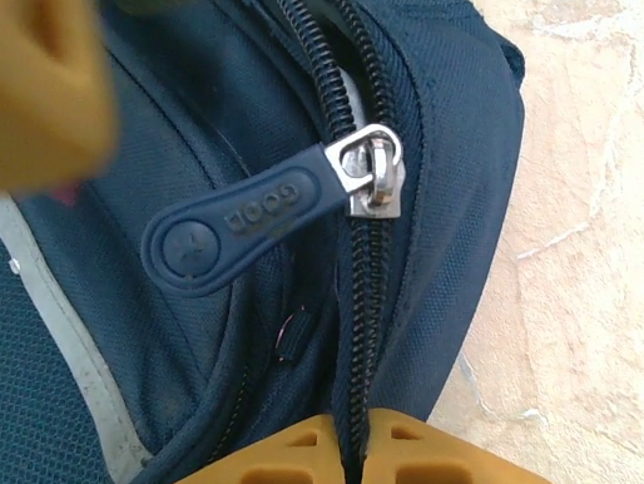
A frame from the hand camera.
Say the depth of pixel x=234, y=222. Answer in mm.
Maybe 83mm.
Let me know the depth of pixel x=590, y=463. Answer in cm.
12.3cm or so.
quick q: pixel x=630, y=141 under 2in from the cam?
No
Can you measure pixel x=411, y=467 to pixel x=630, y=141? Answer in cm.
I'd say 12.4cm.
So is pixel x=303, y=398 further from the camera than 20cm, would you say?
No
